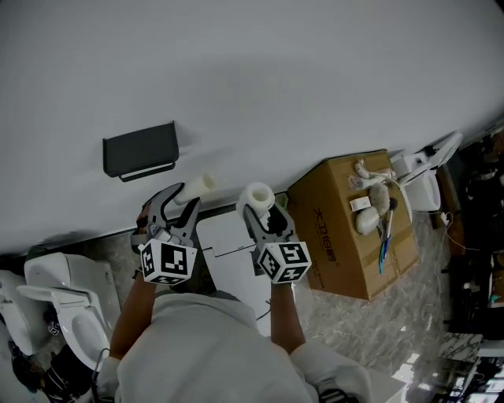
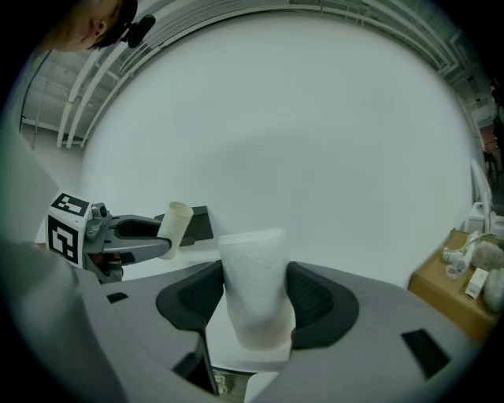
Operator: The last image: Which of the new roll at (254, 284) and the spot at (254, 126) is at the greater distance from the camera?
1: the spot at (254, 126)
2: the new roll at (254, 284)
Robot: 1: the spot at (254, 126)
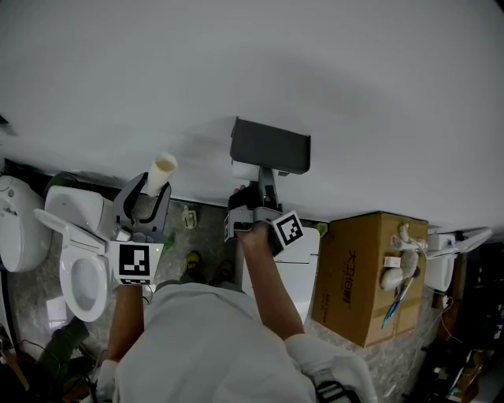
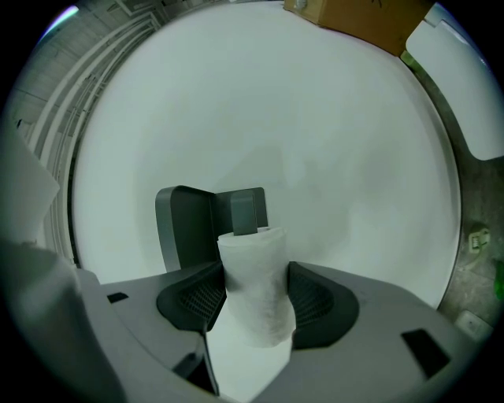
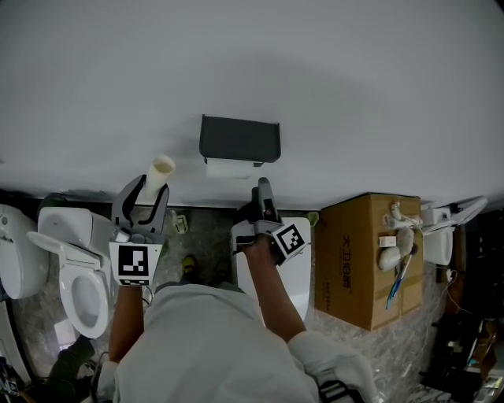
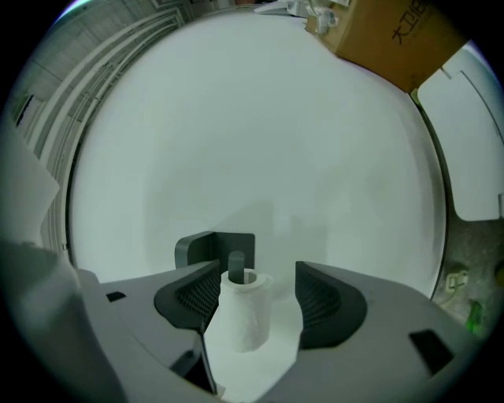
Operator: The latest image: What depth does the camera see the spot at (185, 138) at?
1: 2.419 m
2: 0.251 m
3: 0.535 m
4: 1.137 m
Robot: 2: 0.251 m
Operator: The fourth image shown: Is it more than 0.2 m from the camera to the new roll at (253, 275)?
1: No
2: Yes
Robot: 1: No
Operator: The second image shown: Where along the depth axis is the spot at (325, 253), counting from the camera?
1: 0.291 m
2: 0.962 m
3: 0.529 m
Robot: 1: 0.291 m
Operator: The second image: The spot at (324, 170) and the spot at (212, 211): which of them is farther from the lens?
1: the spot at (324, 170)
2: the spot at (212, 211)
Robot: 2: the spot at (212, 211)
